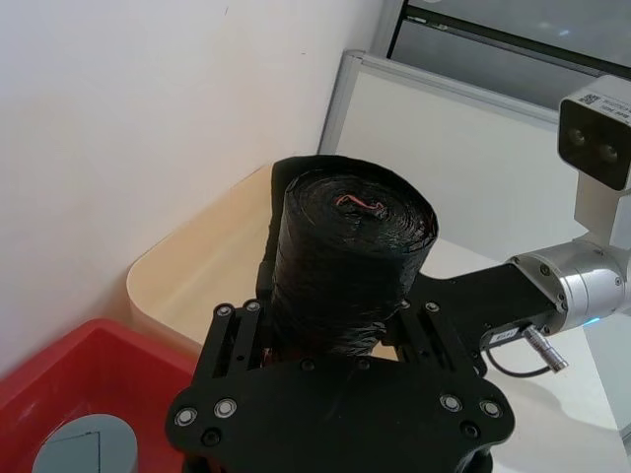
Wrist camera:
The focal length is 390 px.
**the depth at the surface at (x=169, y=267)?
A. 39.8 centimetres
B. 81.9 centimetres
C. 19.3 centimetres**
A

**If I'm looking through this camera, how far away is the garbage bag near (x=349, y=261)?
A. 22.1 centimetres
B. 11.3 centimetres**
B

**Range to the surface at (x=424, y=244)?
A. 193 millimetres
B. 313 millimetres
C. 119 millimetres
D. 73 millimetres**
C

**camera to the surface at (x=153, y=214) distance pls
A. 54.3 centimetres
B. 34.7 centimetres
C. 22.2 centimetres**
B

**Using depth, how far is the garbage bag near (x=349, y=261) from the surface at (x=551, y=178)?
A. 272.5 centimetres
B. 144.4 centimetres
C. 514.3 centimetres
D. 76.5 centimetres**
D

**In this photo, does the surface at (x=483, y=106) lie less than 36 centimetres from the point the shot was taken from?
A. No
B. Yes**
A

